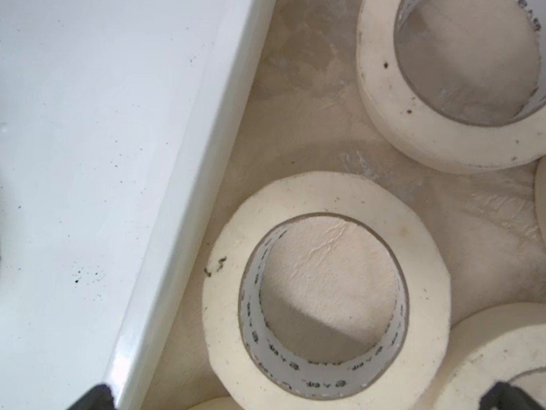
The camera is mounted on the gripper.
[request] Compute the depth of the point at (332, 42) in camera coordinates. A rough figure will do. Tell me briefly.
[reply] 217 mm, roughly.
[request] What's the z-distance of the point at (191, 82) from the camera? A rough figure will do. Tell me briefly.
[reply] Somewhere near 234 mm.
[request] Quick one: depth of the point at (79, 350)? A rough figure will do. Tell me briefly.
[reply] Close to 248 mm.
[request] dist the point at (315, 238) to the point at (56, 26)? A rough figure will do. Tell me briefly.
[reply] Roughly 204 mm in a straight line.
[request] Estimate the distance between the camera and the point at (186, 78). A rough figure will do. Tell me briefly.
[reply] Estimated at 235 mm.
[request] Find the distance between the point at (186, 78) and the point at (427, 46). A rough figure will do. Tell me briefly.
[reply] Looks like 139 mm.
[request] What's the camera depth reading for the point at (315, 238)? A rough figure will do. Answer in a sentence.
[reply] The point at (315, 238) sits about 220 mm away.
[request] camera to the point at (427, 46) distance pls
A rough figure will do. Tell me briefly.
[reply] Depth: 206 mm.
